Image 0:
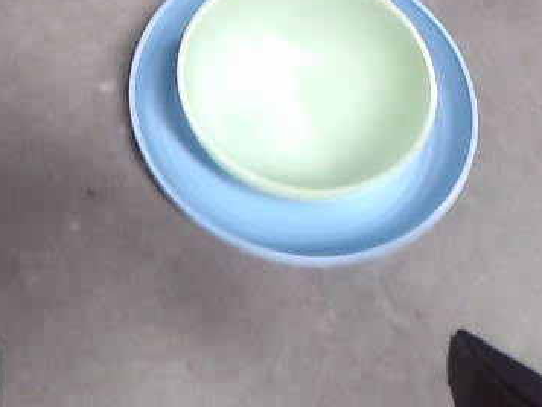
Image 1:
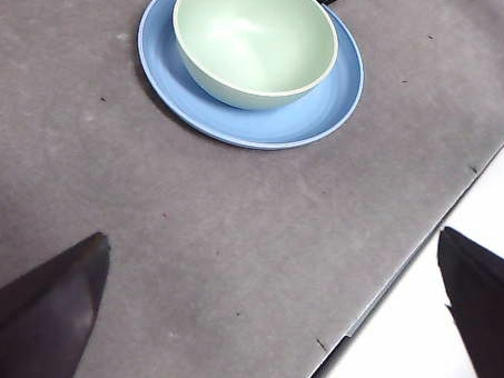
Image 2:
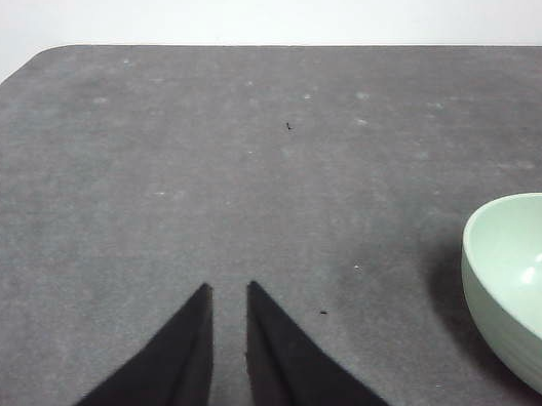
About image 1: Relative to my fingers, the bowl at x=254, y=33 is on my left.
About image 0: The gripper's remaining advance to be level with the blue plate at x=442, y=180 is 26.2 cm.
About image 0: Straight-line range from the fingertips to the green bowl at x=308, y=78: 31.8 cm.
